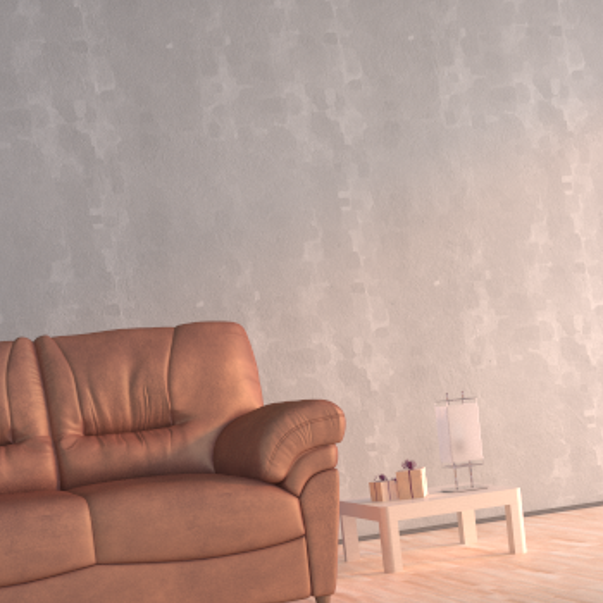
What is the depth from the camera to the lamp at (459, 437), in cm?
575.8
